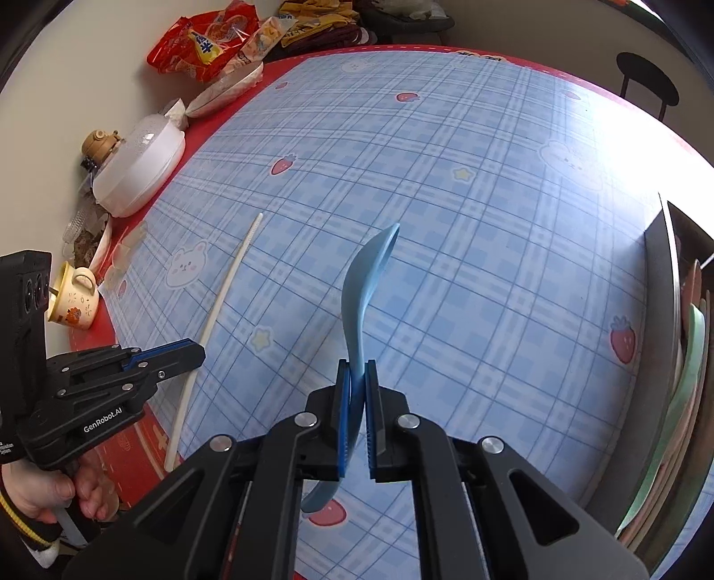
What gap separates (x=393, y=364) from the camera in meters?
0.148

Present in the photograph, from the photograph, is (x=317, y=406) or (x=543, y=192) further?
(x=543, y=192)

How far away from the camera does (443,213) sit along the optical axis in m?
0.176

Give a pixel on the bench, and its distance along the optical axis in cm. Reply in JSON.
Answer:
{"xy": [446, 188], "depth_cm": 18.4}

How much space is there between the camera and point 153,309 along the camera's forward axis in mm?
233

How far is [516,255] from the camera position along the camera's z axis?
150 millimetres

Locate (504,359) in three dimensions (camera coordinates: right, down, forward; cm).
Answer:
(8.2, 3.4, 13.1)

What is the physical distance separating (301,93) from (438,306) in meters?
0.376

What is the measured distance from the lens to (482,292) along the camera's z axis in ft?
0.486

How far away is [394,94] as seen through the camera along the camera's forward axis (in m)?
0.256

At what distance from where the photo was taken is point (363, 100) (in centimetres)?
26.7

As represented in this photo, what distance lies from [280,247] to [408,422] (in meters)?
0.168

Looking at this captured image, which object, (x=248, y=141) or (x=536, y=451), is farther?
(x=248, y=141)

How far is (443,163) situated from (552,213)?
9.4 cm

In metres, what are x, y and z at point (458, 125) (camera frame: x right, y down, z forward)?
(0.098, -0.161, 0.208)

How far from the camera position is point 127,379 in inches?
4.76

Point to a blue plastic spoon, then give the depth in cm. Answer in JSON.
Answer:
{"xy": [364, 277], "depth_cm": 12.5}

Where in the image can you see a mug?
(74, 304)

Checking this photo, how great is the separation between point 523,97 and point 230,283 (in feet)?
1.200

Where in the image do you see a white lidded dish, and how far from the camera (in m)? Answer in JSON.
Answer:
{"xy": [139, 174], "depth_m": 0.298}

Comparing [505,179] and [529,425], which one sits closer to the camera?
[529,425]
